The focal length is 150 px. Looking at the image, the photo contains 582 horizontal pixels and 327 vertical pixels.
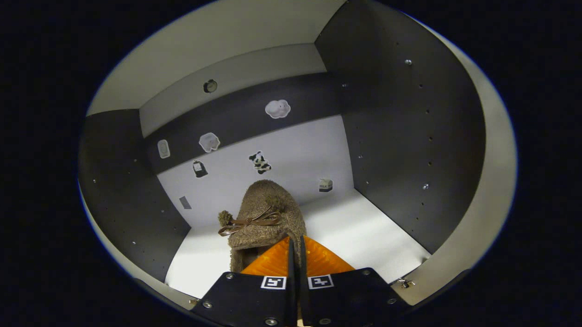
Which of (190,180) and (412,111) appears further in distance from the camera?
(190,180)

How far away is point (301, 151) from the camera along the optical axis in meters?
0.311

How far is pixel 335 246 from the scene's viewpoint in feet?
0.649

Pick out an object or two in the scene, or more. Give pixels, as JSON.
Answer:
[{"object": "brown fuzzy shoe", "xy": [268, 213]}]

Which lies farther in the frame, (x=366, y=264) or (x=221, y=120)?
(x=221, y=120)

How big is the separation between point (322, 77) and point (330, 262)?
0.345 metres

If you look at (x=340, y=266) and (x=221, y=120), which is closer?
(x=340, y=266)

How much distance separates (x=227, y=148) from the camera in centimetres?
28.8

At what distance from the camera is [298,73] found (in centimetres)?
25.6

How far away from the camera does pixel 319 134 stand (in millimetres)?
303

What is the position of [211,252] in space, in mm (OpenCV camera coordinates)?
(-175, 219, 231)

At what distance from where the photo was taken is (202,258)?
0.693ft

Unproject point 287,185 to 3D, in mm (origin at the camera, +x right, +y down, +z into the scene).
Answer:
(-7, 57, 333)

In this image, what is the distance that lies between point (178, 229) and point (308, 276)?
0.403m

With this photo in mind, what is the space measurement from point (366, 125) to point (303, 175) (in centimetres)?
18.2

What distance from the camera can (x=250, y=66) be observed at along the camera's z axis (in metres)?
0.238

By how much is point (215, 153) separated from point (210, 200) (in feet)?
0.451

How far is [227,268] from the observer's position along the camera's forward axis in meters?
0.185
